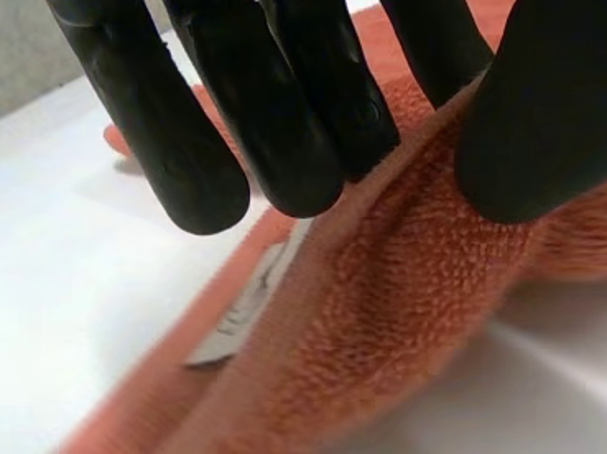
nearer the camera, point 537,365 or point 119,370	Point 537,365
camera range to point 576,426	12.6cm
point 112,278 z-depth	26.5cm
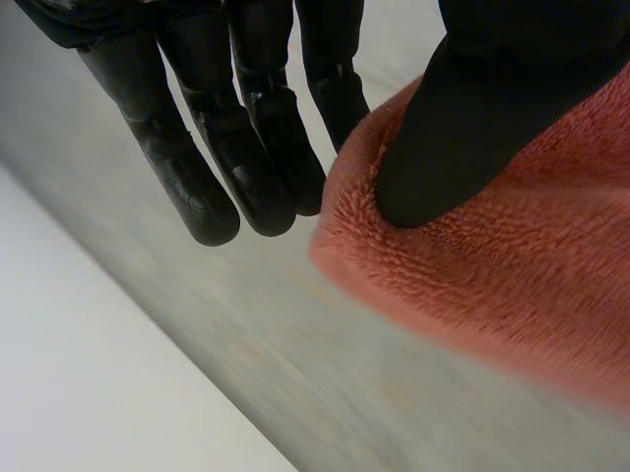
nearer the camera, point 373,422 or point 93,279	Point 373,422
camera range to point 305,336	58.9cm
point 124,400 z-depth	56.5cm
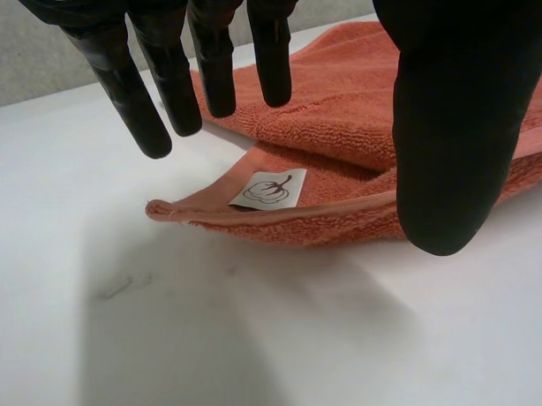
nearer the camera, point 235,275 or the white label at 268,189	Point 235,275
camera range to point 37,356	13.5cm
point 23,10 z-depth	53.5cm
